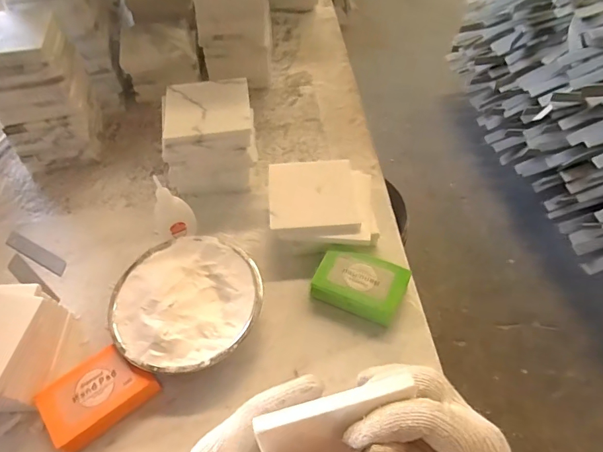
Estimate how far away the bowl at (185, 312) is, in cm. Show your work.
Edges: (109, 305), (262, 304)
Real size ≈ 16.2 cm
Size in the image = sqrt((262 - 109)^2 + (305 - 304)^2) = 153 px
Focal length ≈ 430 px
Depth = focal length * real size / size in the image = 430 * 16.2 / 153 = 45.5 cm
